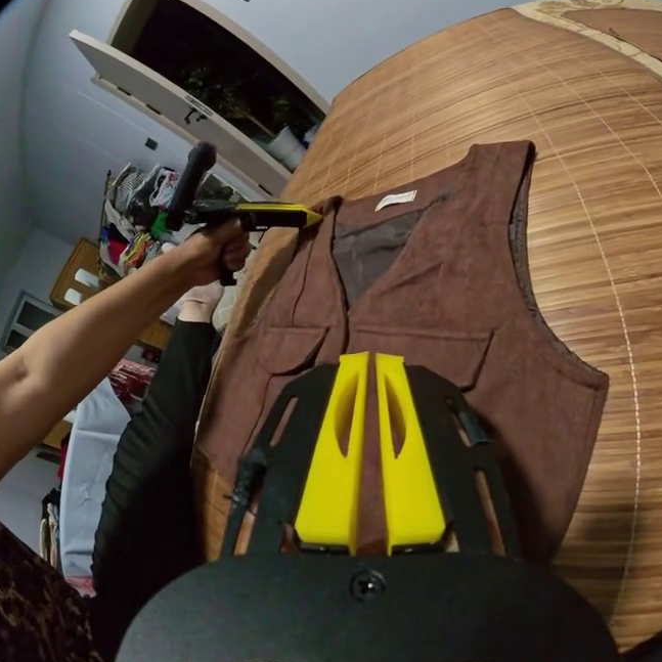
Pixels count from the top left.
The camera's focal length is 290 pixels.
### What is the Euclidean distance between point (x=416, y=126) and point (x=210, y=401), in centimeters?
67.4

### Who's farther from the camera here, point (x=464, y=339) or point (x=416, y=126)?
point (x=416, y=126)

### Say how far point (x=187, y=335) is from point (x=602, y=531). In centimeters, please.
96.6

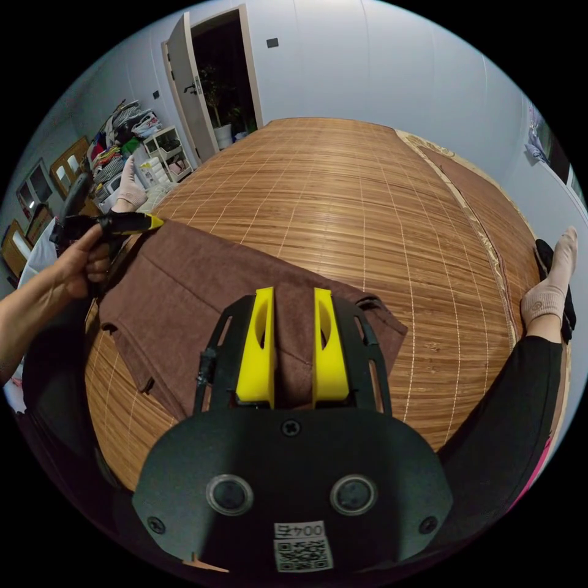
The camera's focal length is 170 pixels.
### What is the Euclidean distance between point (x=393, y=201) and point (x=359, y=196), in centimeters?
8.1

### Who's farther from the camera here, point (x=307, y=436) or point (x=219, y=189)?
point (x=219, y=189)

### Say how far point (x=330, y=220) is from point (x=156, y=237). In centimeters, please.
36.9

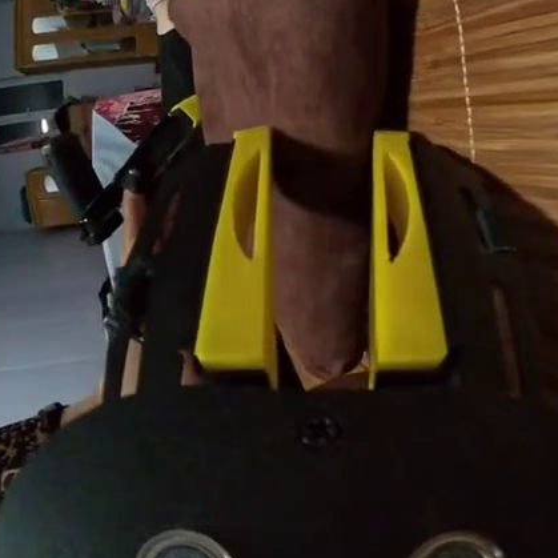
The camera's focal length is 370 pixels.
### What is the Euclidean distance between point (x=474, y=16) and point (x=92, y=79), in centimeters?
591.0

### Who's farther from the camera here, point (x=43, y=341) or point (x=464, y=75)?
point (x=43, y=341)

### Say how far point (x=474, y=108) is from point (x=61, y=60). In centimeters, please.
566.4

